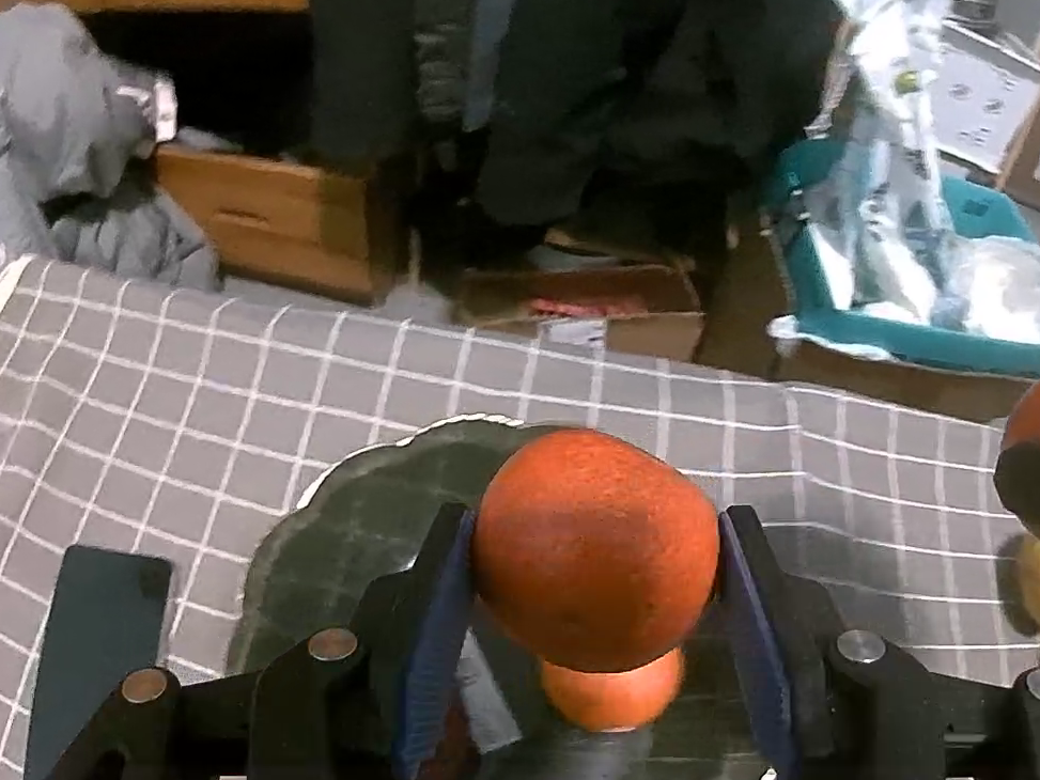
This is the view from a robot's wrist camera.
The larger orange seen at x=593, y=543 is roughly 4.1 centimetres across.
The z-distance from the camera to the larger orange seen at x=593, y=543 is 9.9 centimetres.
